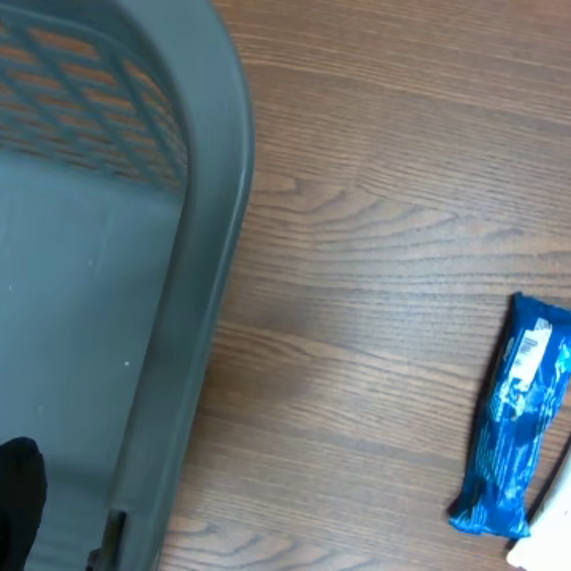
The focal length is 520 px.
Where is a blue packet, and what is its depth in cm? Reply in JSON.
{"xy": [551, 327], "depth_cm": 38.6}
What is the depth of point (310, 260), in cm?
41.4
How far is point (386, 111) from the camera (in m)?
0.415
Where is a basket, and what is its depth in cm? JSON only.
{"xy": [26, 129], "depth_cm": 33.1}
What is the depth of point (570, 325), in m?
0.387
